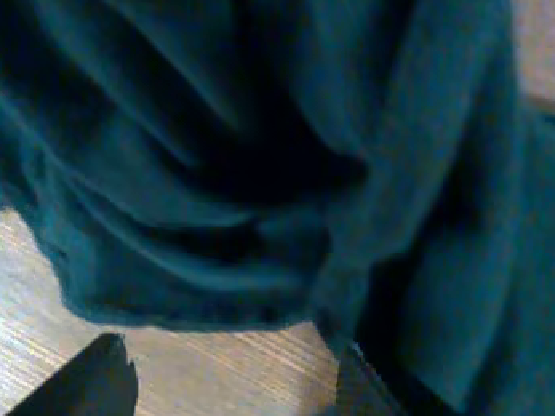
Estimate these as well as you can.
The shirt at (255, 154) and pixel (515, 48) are 4.1 in apart.
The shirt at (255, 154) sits 7.3 in from the camera.
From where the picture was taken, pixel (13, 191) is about 7.1 in away.
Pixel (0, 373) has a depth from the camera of 6.9 in.
